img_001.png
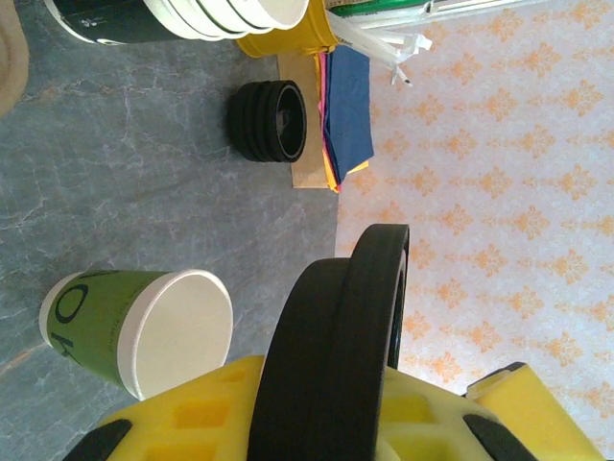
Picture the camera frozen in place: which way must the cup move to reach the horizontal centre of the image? right
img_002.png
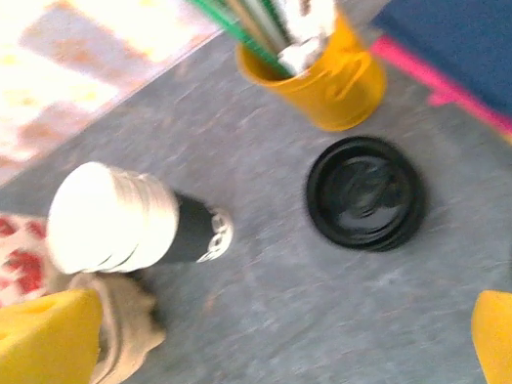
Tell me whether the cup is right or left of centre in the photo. right
